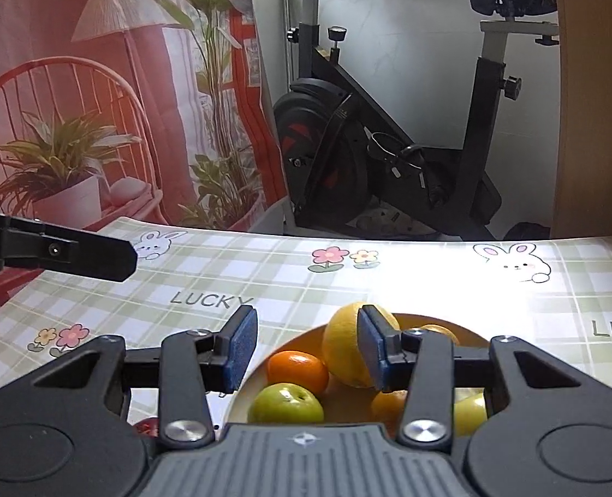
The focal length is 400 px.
Does the spot at <502, 343> appear deeper in the image than the spot at <133, 302>?
A) No B) Yes

A

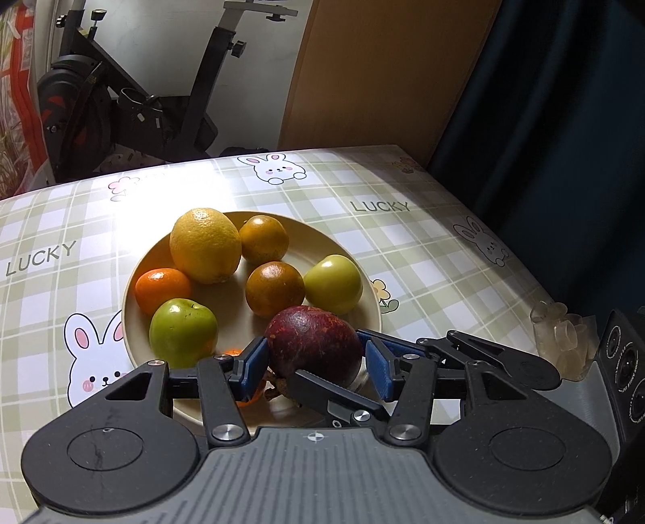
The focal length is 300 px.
Does the spot at <329, 306> appear deeper in the image than the spot at <367, 500>?
A) Yes B) No

A

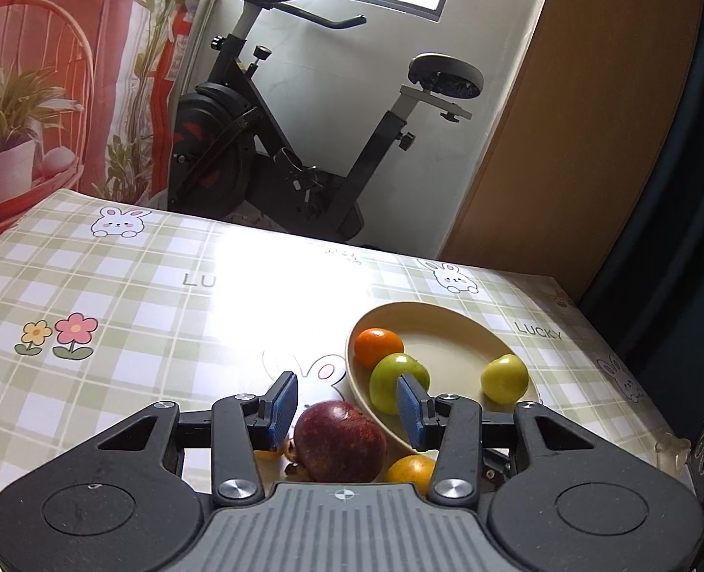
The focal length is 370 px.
Does the spot at <292, 86> appear deeper in the image than the spot at <538, 266>?
A) No B) Yes

B

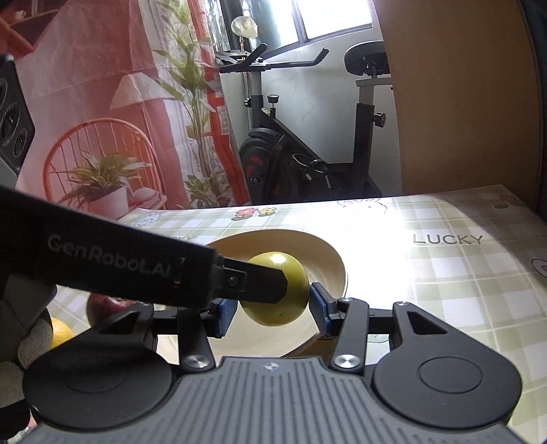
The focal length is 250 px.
Does the spot at <211, 165> appear deeper in the image than the spot at <140, 83>?
A) Yes B) No

A

